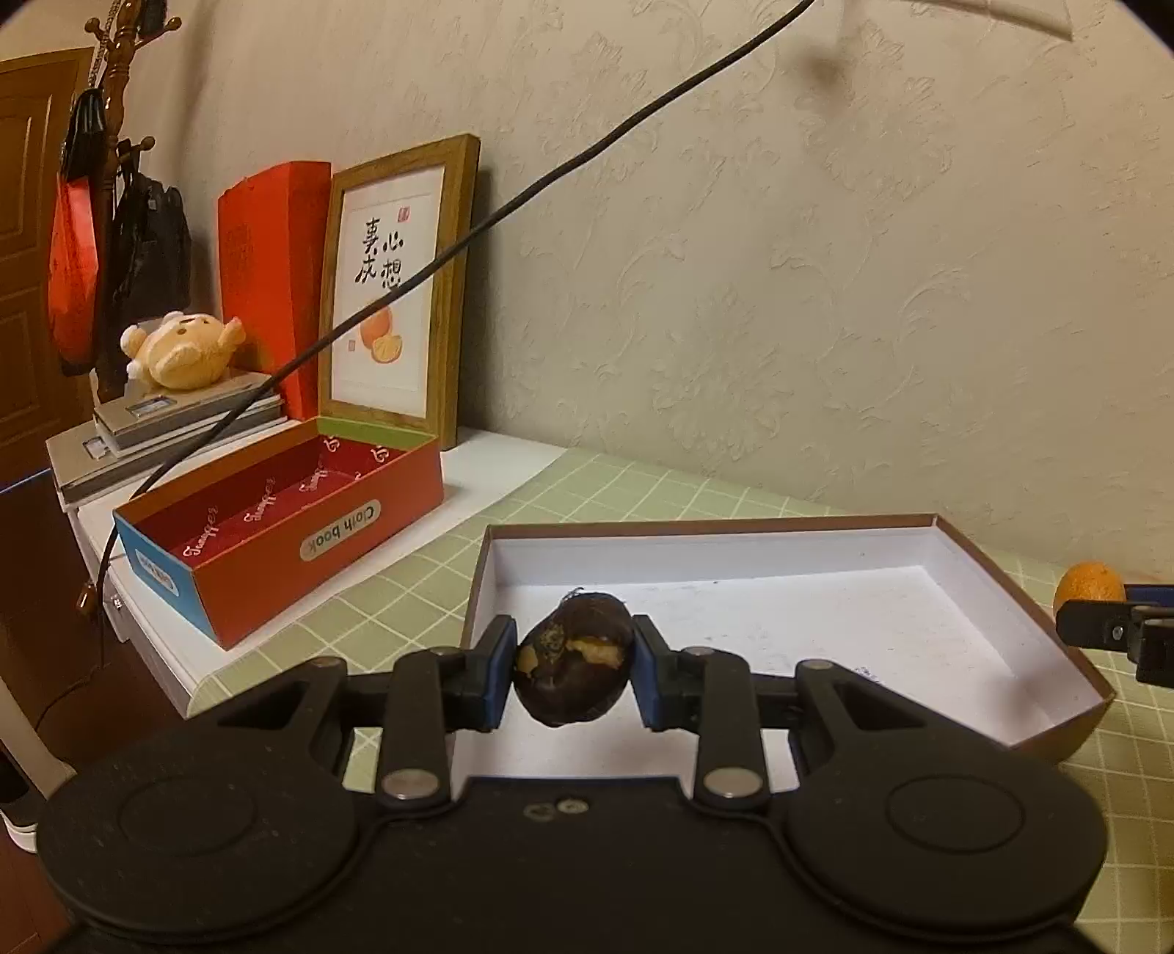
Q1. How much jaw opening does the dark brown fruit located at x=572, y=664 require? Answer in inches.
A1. 1.3 inches

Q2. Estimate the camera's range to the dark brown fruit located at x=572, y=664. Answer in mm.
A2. 123 millimetres

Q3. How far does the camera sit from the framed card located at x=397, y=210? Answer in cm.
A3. 54.8 centimetres

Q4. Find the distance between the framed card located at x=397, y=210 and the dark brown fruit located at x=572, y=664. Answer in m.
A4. 0.601 metres

